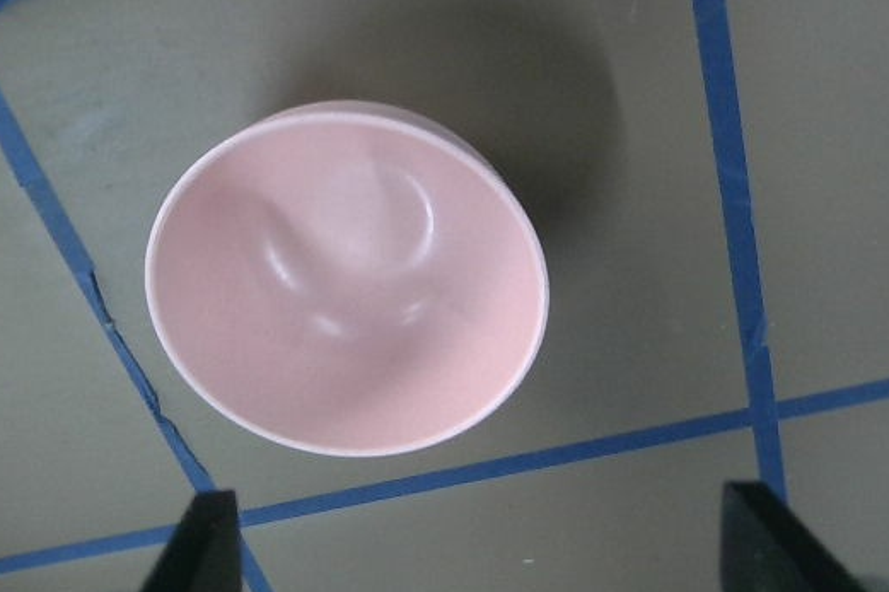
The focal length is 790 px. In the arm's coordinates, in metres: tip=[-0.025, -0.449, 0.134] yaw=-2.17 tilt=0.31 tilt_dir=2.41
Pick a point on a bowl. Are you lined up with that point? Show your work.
Bowl: pixel (347, 284)
Going straight down, the gripper lands at: (466, 253)
Gap right in the picture ≈ -0.043 m
Gap up in the picture ≈ -0.020 m
Picture right, in the arm's axes = (cos(yaw), sin(yaw)) = (cos(-2.17), sin(-2.17)) = (-0.564, -0.826)
Picture up, in the arm's axes = (-sin(yaw), cos(yaw)) = (0.826, -0.564)
Move = gap right × picture right + gap up × picture up = -0.043 × (-0.564, -0.826) + (-0.020) × (0.826, -0.564) = (0.008, 0.047) m
New position = tip + move = (-0.025, -0.449) + (0.008, 0.047) = (-0.017, -0.402) m
Length of the move = √(0.008² + 0.047²) = 0.048 m
Lined up (within 0.02 m)? 0.048 ≥ 0.02, so no
